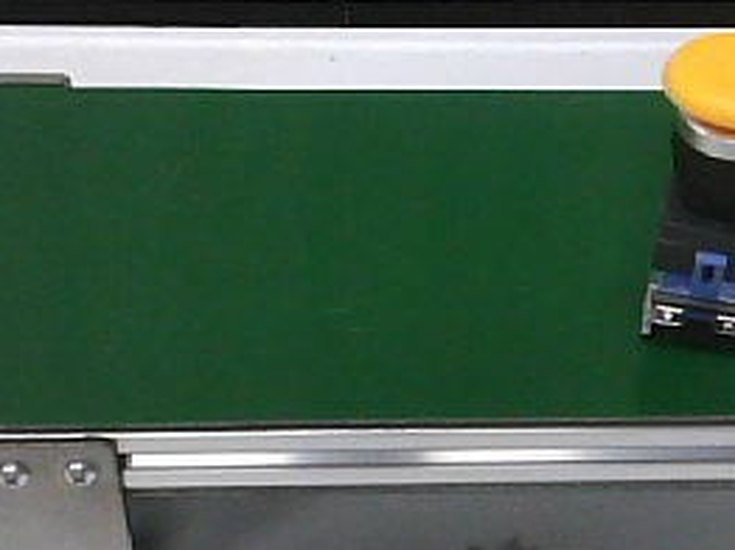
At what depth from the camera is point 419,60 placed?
596 millimetres

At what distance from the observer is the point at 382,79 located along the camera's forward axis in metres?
0.58

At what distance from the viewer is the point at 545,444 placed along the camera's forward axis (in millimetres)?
339

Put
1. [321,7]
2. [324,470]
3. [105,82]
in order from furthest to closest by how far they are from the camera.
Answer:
1. [321,7]
2. [105,82]
3. [324,470]

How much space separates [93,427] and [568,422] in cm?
11.5

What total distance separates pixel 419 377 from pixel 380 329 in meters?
0.02

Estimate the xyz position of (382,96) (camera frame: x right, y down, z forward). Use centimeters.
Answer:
(0.5, -5.8, 44.9)

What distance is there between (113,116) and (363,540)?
154mm

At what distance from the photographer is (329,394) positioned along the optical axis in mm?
346

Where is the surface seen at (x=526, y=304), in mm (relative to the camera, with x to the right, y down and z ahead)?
(43, 8, 371)

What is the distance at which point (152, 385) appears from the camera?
1.146 ft

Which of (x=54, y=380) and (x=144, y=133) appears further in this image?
(x=144, y=133)

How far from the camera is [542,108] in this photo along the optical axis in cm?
44.3

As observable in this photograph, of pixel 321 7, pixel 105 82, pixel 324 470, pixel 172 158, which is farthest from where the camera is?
pixel 321 7

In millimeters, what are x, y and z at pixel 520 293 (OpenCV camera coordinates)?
(42, 5, 374)

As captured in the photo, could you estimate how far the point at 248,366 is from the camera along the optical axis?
1.162ft

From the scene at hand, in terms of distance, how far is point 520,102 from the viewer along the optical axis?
446mm

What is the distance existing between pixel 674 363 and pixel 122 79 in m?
0.31

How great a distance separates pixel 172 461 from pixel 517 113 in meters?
0.17

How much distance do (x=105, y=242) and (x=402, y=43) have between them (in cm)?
24.9

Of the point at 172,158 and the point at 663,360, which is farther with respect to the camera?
the point at 172,158

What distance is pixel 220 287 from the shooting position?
1.241ft

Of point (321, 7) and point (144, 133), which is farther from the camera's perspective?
point (321, 7)
